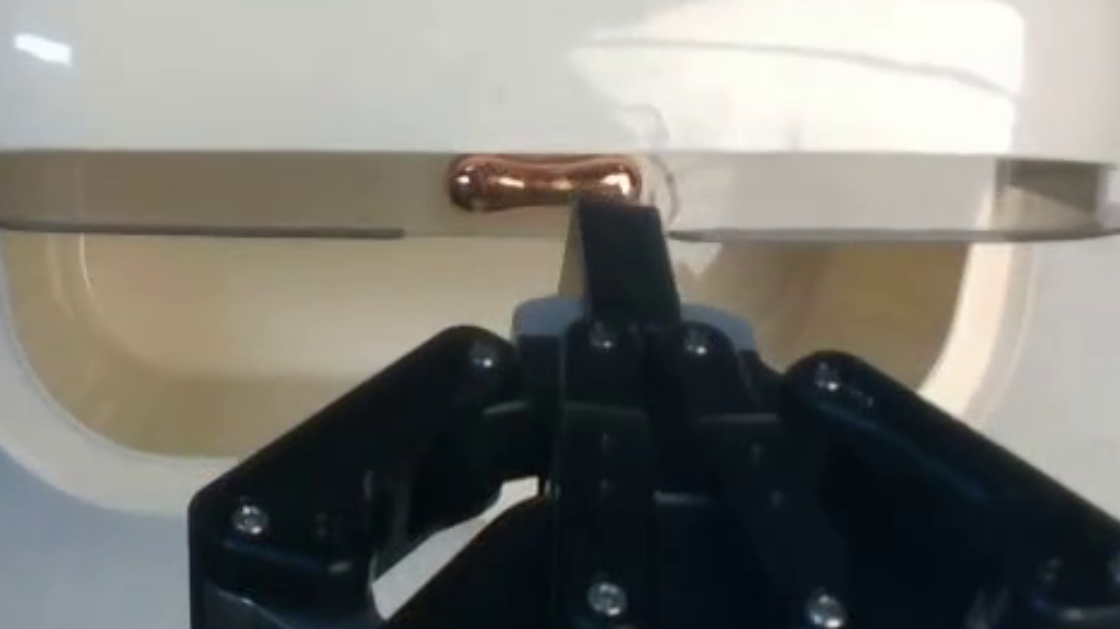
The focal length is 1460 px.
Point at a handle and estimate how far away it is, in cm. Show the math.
Pixel: (525, 183)
Opposite edges: (448, 183), (642, 183)
Span in the image = 642 - 448 = 194 px
Actual span ≈ 4.4 cm
Distance from the camera = focal length * actual span / span in the image = 1460 * 4.4 / 194 = 33.1 cm
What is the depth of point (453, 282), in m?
0.597
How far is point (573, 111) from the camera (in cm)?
32.8
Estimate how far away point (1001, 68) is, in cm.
33.7
